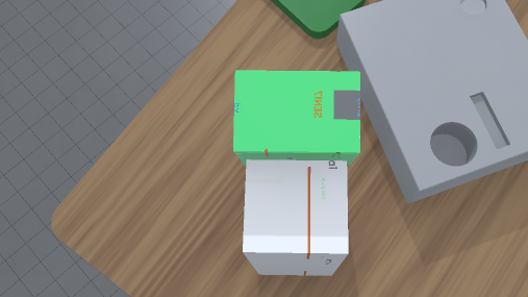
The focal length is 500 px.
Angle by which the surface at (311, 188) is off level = 0°
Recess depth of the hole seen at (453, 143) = 2 cm
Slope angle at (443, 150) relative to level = 0°
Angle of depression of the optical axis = 70°
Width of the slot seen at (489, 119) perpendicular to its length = 1 cm
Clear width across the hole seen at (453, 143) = 3 cm
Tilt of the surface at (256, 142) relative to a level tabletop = 10°
